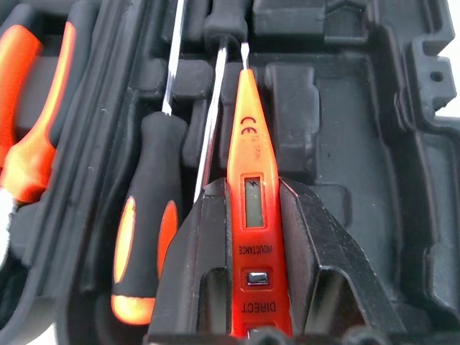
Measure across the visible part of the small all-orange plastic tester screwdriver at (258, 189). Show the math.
True size ≈ 1.5 cm
Opposite edges: (229, 190), (278, 189)
Size in the image = √((278 − 229)² + (190 − 189)²) = 49 px
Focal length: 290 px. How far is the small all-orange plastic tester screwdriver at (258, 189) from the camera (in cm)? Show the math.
Distance from the camera = focal length × true size / size in the image = 290 × 1.5 / 49 = 8.9 cm
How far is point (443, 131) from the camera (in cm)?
10.5
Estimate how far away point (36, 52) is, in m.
0.140
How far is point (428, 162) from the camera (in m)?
0.104
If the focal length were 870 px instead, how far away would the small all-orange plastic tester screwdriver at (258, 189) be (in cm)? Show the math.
Distance from the camera = focal length × true size / size in the image = 870 × 1.5 / 49 = 26.6 cm
